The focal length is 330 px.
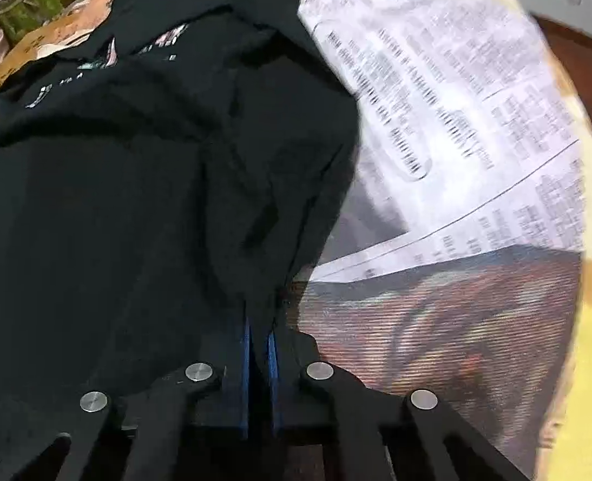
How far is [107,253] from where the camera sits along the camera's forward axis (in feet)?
0.474

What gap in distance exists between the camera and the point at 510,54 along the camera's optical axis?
152 mm

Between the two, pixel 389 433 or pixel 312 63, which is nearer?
pixel 389 433

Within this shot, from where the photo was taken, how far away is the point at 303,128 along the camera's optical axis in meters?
0.164

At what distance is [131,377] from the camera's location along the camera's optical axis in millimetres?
115

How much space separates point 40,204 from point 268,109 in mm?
149

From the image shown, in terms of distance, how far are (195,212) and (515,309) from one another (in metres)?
0.151

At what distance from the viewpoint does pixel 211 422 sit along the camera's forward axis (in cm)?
6.5

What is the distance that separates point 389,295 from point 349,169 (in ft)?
0.207

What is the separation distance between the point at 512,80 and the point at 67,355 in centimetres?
27.3

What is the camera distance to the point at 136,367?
0.117m

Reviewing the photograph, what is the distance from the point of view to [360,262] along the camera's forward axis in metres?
0.141

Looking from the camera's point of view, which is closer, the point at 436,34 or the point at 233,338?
the point at 233,338

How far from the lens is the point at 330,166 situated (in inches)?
6.21

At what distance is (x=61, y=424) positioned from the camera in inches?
2.07

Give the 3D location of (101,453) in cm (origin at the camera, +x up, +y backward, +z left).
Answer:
(-4.6, -5.1, 3.8)

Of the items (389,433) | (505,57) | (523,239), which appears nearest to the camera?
(389,433)

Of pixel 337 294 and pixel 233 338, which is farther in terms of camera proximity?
pixel 337 294

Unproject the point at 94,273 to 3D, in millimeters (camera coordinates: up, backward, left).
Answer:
(-17, -140, 96)

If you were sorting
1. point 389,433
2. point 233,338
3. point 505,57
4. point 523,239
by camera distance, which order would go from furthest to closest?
point 505,57 > point 523,239 > point 233,338 > point 389,433

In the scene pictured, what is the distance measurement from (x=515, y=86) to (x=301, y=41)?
0.133 meters

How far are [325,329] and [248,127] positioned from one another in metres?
0.107

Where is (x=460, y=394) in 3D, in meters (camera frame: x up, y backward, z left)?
(-0.060, -0.111, -0.067)
